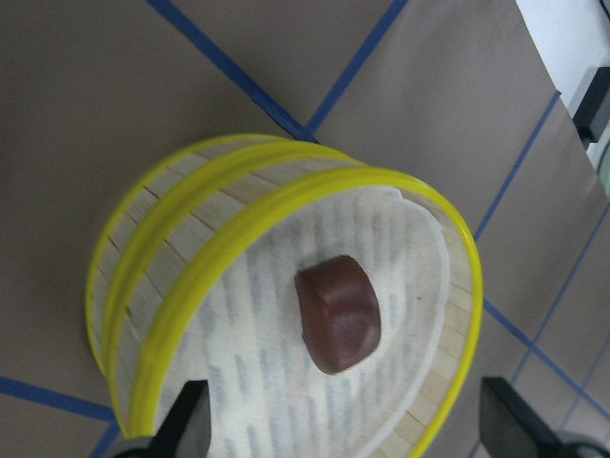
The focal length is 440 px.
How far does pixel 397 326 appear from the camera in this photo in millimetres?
314

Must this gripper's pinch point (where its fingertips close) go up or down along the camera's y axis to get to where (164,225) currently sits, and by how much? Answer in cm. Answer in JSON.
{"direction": "up", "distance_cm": 6.0}

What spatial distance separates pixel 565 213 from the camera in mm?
505

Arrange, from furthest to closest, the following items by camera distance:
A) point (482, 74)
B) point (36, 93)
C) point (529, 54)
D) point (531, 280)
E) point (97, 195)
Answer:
point (531, 280)
point (529, 54)
point (482, 74)
point (97, 195)
point (36, 93)

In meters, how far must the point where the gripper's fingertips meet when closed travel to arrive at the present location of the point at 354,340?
0.102

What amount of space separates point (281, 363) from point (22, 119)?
0.202 m

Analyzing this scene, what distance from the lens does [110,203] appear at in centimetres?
27.1

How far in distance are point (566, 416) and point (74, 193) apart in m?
0.636

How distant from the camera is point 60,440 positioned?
10.95 inches

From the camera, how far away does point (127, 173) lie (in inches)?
10.73

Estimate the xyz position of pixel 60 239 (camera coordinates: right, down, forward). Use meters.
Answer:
(-0.147, 0.006, 0.260)

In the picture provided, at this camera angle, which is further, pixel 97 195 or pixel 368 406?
pixel 368 406

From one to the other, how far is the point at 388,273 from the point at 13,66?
0.250m

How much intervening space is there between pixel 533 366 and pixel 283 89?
0.441 metres

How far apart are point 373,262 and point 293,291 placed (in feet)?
0.196

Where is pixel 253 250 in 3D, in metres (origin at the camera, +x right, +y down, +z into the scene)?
(-0.031, 0.012, 0.245)

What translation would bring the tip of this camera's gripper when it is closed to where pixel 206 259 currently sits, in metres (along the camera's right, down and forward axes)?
(-0.056, -0.045, 0.029)

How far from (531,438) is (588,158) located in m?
0.500

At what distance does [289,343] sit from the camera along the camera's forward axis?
268 mm

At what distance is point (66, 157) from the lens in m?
0.255

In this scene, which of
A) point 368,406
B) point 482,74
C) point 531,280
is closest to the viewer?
point 368,406

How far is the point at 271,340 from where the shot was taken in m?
0.261

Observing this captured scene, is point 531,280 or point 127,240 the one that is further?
point 531,280

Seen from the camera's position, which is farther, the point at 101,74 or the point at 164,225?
the point at 101,74

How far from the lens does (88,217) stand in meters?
0.266

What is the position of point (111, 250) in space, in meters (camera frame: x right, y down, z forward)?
(-0.112, 0.013, 0.250)

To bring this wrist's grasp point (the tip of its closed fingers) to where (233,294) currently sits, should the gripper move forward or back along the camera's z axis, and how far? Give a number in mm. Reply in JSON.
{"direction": "forward", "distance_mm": 83}
